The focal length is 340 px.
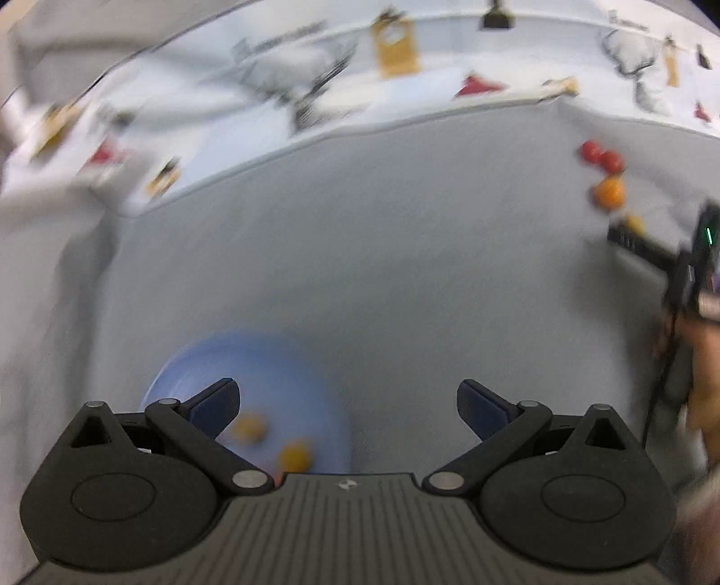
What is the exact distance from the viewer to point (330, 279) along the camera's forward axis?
12.22 inches

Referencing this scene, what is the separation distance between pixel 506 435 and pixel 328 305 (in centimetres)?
23.5

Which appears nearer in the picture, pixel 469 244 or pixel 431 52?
pixel 469 244

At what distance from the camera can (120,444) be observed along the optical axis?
0.06 m

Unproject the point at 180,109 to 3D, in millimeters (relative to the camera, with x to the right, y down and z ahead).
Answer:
(-255, -288, 394)

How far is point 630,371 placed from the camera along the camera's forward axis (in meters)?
0.22

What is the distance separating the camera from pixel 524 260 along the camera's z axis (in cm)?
28.5

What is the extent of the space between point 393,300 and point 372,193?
12.5cm

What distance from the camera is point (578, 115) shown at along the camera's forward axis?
1.067 ft

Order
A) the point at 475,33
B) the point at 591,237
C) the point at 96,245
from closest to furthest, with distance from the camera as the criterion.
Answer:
1. the point at 591,237
2. the point at 96,245
3. the point at 475,33

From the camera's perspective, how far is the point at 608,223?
0.28 meters

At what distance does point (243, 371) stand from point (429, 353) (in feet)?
0.52

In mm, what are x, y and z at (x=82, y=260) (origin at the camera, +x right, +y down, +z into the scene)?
(-314, -48, 297)

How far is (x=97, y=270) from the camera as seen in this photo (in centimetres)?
32.7

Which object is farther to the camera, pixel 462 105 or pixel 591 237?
pixel 462 105

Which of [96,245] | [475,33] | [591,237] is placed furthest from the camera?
[475,33]

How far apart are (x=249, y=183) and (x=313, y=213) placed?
106 mm

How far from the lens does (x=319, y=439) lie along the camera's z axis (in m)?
0.24

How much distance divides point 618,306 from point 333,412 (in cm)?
28.2

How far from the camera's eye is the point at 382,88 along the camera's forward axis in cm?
41.1

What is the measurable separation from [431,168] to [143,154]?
418 millimetres

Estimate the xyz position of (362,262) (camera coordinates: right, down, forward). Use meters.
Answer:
(0.012, -0.037, 0.312)
